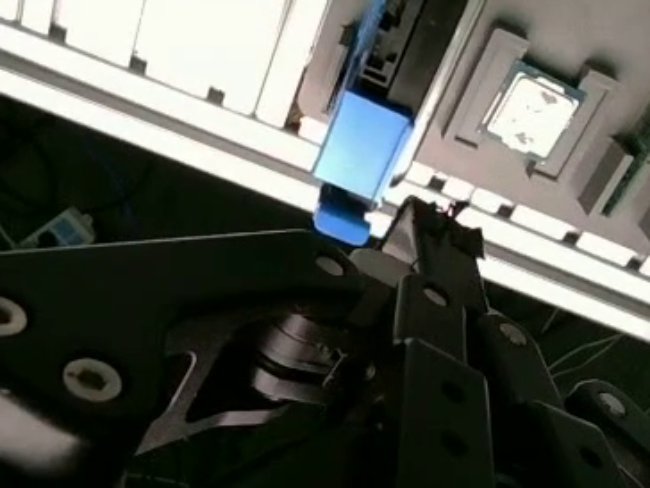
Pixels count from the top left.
1. Is the spot at <568, 474> less than 2.2 in from the camera? (Y/N)
N
2. Looking at this photo, what's the depth of the blue block at <361, 152>?
7.8 in
3. The spot at <359, 229> vs the spot at <316, 285>, which is nearer the lens?
the spot at <316, 285>
